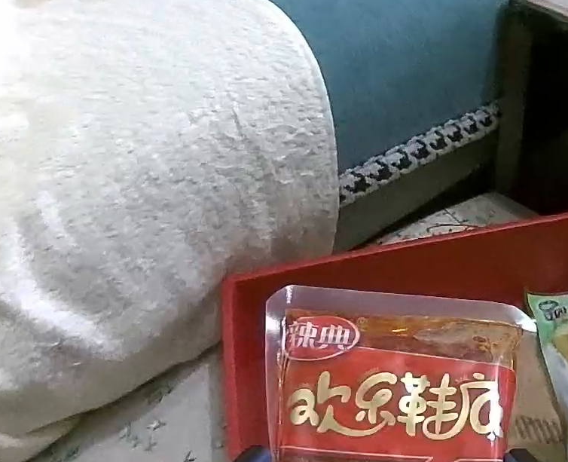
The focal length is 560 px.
> how about the spot at (76,146), is it farther than 100mm from the camera
(A) Yes
(B) No
A
> What's the range from the camera to the spot at (410,44)?
(A) 309mm
(B) 440mm
A
> For the log: distance between the spot at (410,44) and the spot at (113,353)?
(A) 233mm
(B) 456mm
A
> How far from the spot at (393,402) is the spot at (186,387)?
(A) 95mm
(B) 64mm
(C) 141mm
(D) 211mm
D
> whats closer to the camera the spot at (233,113) or the spot at (393,402)
(A) the spot at (233,113)
(B) the spot at (393,402)
B
> What is the depth value of the spot at (186,387)?
(A) 588mm
(B) 322mm
B
> In terms of distance to the camera, which is greater: the spot at (113,353) or the spot at (90,28)?
(A) the spot at (113,353)
(B) the spot at (90,28)
B
> What's the distance between the spot at (76,146) and the spot at (90,28)?
(A) 267mm
(B) 1161mm
(C) 128mm
(D) 557mm
C
